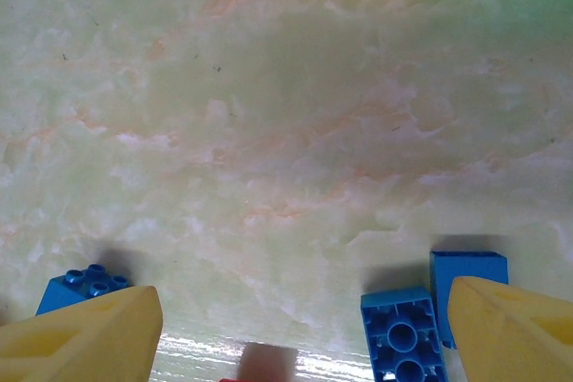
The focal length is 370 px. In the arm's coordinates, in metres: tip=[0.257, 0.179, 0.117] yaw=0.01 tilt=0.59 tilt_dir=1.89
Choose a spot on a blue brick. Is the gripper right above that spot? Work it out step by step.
Blue brick: pixel (75, 287)
Spot straight below the gripper: (342, 246)
Error right in the picture ≈ -0.136 m
Error up in the picture ≈ -0.017 m
Picture right, in the arm's axes = (cos(yaw), sin(yaw)) = (cos(0.01), sin(0.01)) = (1.000, 0.010)
Picture up, in the arm's axes = (-sin(yaw), cos(yaw)) = (-0.010, 1.000)
Move = error right × picture right + error up × picture up = -0.136 × (1.000, 0.010) + (-0.017) × (-0.010, 1.000) = (-0.136, -0.018) m
New position = tip + move = (0.257, 0.179) + (-0.136, -0.018) = (0.121, 0.161) m
Distance to move = √((-0.136)² + (-0.018)²) = 0.137 m
Lined up (within 0.02 m)? 0.137 ≥ 0.02, so no
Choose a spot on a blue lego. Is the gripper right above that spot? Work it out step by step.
Blue lego: pixel (405, 351)
Spot straight below the gripper: (342, 246)
Error right in the picture ≈ 0.028 m
Error up in the picture ≈ -0.042 m
Picture right, in the arm's axes = (cos(yaw), sin(yaw)) = (cos(0.01), sin(0.01)) = (1.000, 0.010)
Picture up, in the arm's axes = (-sin(yaw), cos(yaw)) = (-0.010, 1.000)
Move = error right × picture right + error up × picture up = 0.028 × (1.000, 0.010) + (-0.042) × (-0.010, 1.000) = (0.028, -0.042) m
New position = tip + move = (0.257, 0.179) + (0.028, -0.042) = (0.285, 0.137) m
Distance to move = √(0.028² + (-0.042)²) = 0.050 m
Lined up (within 0.02 m)? 0.050 ≥ 0.02, so no
